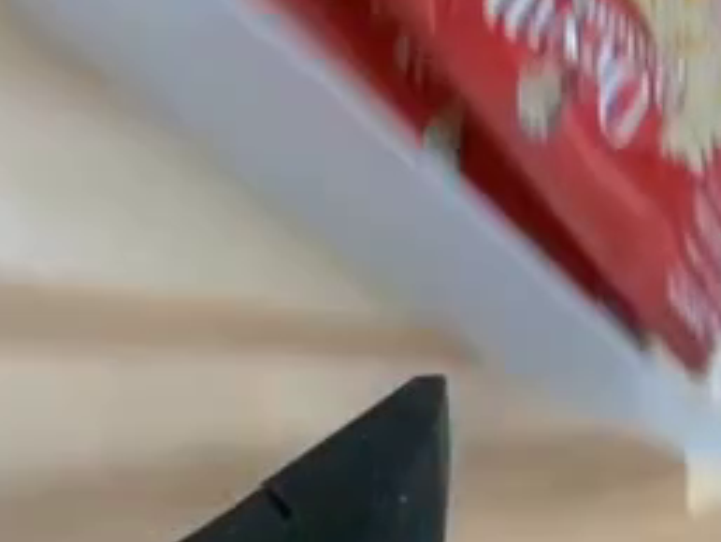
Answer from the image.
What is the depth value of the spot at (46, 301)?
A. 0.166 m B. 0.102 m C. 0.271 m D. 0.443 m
A.
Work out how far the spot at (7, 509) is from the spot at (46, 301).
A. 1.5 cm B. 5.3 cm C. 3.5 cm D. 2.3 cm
C.
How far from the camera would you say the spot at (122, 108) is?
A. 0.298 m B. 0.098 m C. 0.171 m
C.
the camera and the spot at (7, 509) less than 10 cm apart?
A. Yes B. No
B.
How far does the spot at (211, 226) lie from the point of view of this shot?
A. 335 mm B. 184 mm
B.
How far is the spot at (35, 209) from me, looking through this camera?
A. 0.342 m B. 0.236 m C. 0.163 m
C.
